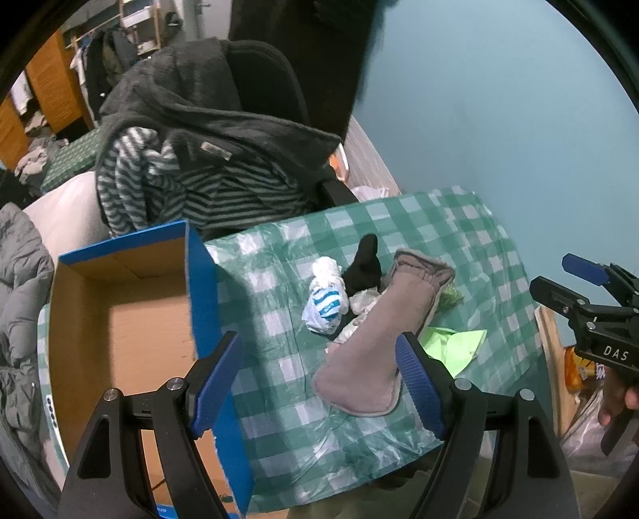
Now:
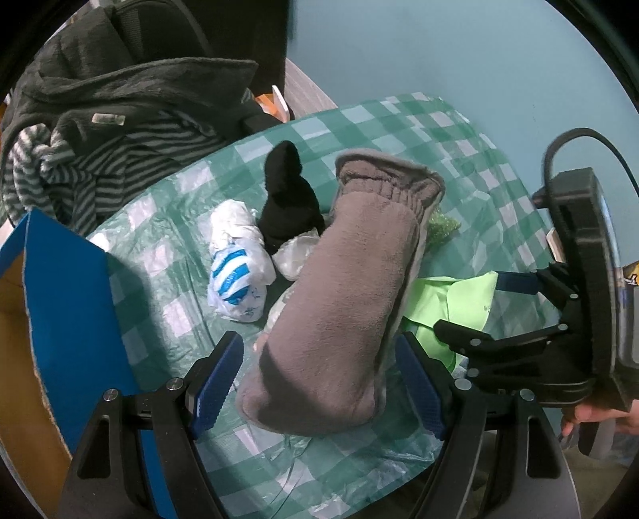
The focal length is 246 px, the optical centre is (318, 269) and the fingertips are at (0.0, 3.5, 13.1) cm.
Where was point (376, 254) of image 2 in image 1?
[410, 307]
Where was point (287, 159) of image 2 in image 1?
[373, 246]
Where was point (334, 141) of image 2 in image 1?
[392, 224]
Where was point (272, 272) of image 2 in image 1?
[347, 307]
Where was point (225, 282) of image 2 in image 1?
[325, 307]
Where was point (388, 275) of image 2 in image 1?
[414, 318]
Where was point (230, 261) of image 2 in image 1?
[329, 296]
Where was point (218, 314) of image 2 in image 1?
[305, 326]
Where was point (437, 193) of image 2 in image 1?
[449, 278]
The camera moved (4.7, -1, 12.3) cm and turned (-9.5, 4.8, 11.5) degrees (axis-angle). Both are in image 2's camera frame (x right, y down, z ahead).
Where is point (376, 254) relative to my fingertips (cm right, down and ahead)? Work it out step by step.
Same point in image 1: (410, 307)
Lens distortion: too large to triangulate
Estimated depth ≈ 12.6 cm
Right of the camera = (x - centre x) × depth / focal length = (376 - 318) × 12.6 / 246 = 3.0 cm
Down from the camera = (y - centre y) × depth / focal length = (254 - 269) × 12.6 / 246 = -0.8 cm
Offset = (right, down, depth) - fingertips = (3.0, -0.8, 12.6) - (0.0, 3.5, 13.1) = (3.0, -4.3, -0.5) cm
Is that point where the fingertips would close? no
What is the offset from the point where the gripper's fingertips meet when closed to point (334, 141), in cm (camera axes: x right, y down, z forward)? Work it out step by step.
Same point in image 1: (392, 224)
Lens distortion: too large to triangulate
Estimated depth ≈ 24.7 cm
Right of the camera ≈ 1.9 cm
Down from the camera ≈ -14.3 cm
Offset = (right, down, depth) - fingertips = (1.9, -14.3, 24.7) - (0.0, 3.5, 13.1) = (1.9, -17.8, 11.6) cm
Is that point where the fingertips would close? no
